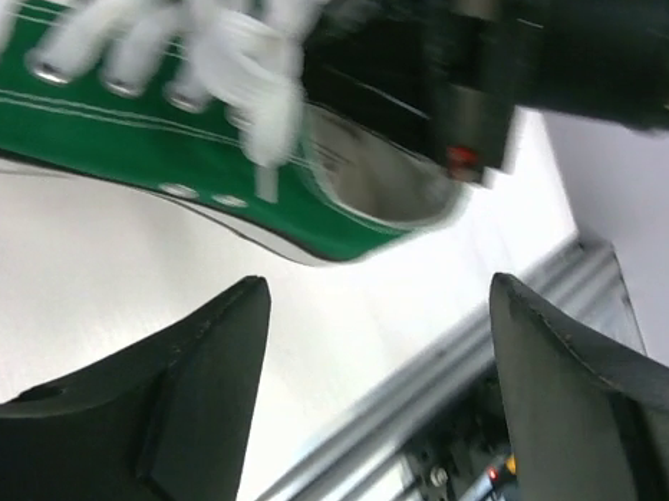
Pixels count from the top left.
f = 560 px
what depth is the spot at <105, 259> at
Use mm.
About 317 millimetres

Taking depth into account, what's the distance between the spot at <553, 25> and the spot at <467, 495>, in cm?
About 42.2 centimetres

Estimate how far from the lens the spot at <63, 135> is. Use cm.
About 15.2 centimetres

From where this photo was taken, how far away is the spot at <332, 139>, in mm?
About 207 millimetres

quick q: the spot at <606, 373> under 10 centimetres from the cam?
Yes

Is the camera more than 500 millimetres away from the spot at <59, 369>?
No

